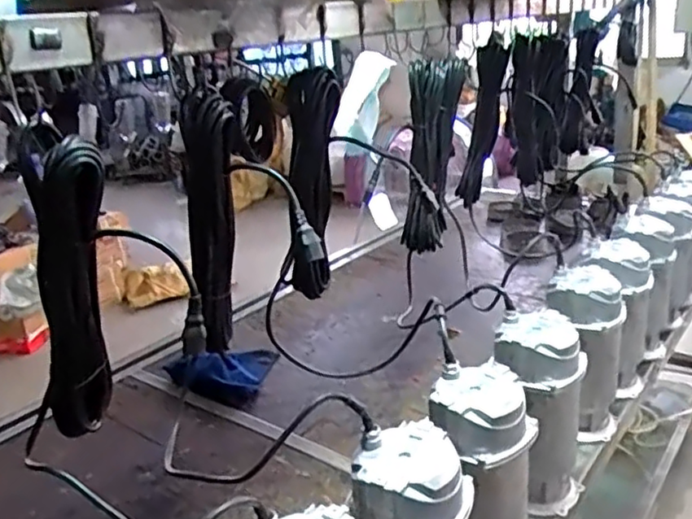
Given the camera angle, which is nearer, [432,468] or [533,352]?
[432,468]

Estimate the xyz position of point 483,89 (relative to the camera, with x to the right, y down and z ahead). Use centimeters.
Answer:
(29.7, -36.5, 138.0)

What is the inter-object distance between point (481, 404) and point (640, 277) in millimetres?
588

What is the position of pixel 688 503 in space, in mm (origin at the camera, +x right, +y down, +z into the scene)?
(1128, 806, 2112)

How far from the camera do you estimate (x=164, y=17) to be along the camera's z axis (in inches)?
30.35

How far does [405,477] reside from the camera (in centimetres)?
67.0

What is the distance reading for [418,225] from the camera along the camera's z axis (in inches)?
47.58

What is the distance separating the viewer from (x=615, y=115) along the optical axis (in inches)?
93.45

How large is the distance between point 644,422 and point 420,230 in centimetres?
177.8

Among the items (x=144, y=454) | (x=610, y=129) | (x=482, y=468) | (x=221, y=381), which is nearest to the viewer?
(x=482, y=468)

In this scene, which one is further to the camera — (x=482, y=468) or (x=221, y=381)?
(x=221, y=381)

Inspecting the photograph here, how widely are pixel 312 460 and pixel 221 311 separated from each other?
1.333 ft

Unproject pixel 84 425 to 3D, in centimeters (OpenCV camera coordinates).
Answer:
(-31.4, 19.9, 76.8)

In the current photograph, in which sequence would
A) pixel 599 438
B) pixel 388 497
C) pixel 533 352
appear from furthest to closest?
pixel 599 438 → pixel 533 352 → pixel 388 497

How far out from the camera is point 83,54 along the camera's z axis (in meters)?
0.720

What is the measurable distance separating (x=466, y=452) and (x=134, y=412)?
89.7 cm

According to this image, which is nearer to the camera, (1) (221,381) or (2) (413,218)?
(2) (413,218)

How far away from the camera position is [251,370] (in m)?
1.525

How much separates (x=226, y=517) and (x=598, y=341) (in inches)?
26.81

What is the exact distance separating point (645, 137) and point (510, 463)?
2.059 metres

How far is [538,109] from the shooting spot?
159.4 cm

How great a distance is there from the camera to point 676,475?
230.2 cm

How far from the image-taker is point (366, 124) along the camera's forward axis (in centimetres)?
113.1
